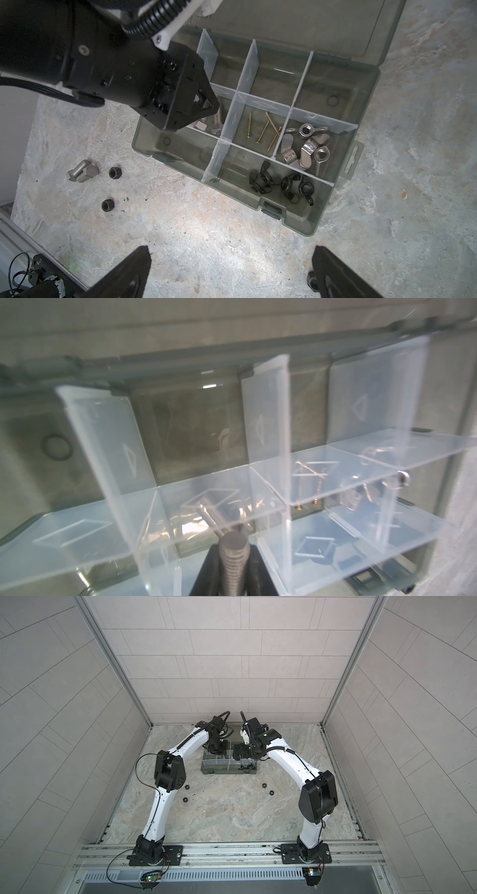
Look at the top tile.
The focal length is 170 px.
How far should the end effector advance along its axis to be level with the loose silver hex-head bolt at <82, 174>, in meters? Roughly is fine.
0.25
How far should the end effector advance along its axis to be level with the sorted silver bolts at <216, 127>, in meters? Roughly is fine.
0.21
